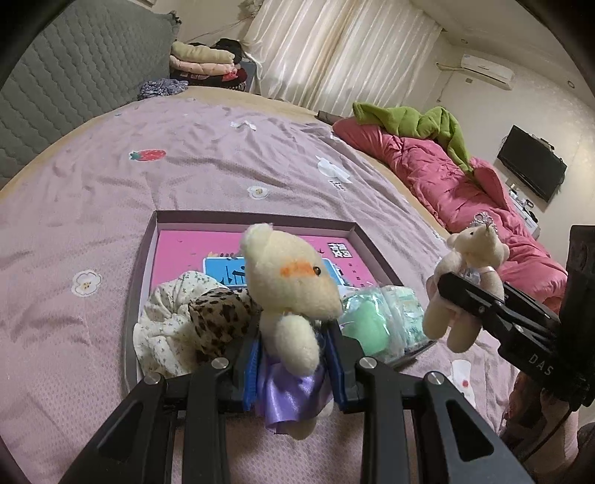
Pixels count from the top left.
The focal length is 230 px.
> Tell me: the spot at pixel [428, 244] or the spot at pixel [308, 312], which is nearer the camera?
the spot at pixel [308, 312]
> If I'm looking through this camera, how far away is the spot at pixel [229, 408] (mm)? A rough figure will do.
approx. 65 mm
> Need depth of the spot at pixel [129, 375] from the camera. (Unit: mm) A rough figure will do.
approx. 112 mm
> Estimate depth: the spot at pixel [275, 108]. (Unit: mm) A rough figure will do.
approx. 1039 mm
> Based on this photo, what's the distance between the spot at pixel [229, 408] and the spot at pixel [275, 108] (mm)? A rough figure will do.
approx. 1308 mm
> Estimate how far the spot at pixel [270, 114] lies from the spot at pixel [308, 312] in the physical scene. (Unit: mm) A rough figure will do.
approx. 977 mm
